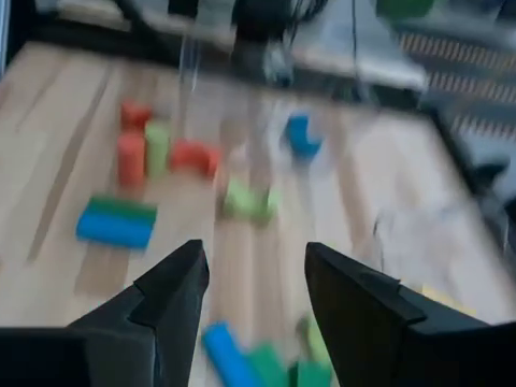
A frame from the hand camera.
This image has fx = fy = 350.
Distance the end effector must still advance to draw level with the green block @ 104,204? That'd be 0.260 meters.
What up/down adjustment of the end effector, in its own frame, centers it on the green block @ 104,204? The TCP, moving up or down in the end effector's frame to center on the green block @ 104,204, needs to go 0.089 meters down.
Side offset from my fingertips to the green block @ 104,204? For the green block @ 104,204: 0.145 meters to the left.
